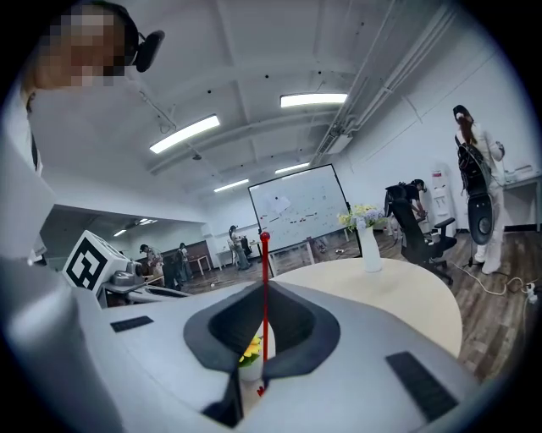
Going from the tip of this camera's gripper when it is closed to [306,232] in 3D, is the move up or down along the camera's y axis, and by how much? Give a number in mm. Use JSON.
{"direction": "down", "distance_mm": 133}

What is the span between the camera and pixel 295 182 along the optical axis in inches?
62.09

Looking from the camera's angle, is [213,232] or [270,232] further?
[213,232]

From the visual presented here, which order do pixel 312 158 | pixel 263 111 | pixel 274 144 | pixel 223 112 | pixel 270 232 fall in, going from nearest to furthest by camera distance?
pixel 270 232 → pixel 223 112 → pixel 263 111 → pixel 274 144 → pixel 312 158

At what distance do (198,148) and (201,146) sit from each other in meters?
0.07

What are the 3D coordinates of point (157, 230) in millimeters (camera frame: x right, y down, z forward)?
(-4938, 561, 4653)

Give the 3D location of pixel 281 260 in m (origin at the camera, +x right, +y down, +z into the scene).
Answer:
(0.392, 1.300, 3.731)

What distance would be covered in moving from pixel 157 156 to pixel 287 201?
317.5cm

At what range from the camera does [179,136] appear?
146.2cm

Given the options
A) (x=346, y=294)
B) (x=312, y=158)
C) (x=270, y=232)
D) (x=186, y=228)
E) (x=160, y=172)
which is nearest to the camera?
(x=346, y=294)

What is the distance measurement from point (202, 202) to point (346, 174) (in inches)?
214.99

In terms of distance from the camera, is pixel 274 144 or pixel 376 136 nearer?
pixel 376 136

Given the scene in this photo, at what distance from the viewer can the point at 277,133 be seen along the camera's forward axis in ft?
9.68

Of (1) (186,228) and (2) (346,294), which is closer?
(2) (346,294)

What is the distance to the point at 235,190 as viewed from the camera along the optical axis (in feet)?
15.63

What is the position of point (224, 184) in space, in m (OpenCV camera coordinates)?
(-1.379, -1.048, 3.852)

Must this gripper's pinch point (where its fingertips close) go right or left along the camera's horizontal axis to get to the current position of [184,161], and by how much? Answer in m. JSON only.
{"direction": "left", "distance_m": 2.020}

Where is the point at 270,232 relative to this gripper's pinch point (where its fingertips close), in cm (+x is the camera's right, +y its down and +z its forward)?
(3.2, 12.3, 145.2)

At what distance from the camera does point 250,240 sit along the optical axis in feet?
15.41

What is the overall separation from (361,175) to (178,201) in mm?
5552

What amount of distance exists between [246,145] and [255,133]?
1.878 feet

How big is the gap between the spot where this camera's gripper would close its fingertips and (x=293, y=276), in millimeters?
834

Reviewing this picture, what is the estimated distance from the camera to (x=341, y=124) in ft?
8.52

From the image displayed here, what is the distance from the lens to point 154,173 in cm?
256.7

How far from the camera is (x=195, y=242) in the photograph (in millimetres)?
4661

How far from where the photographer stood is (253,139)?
2.92 m

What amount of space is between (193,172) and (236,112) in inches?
84.43
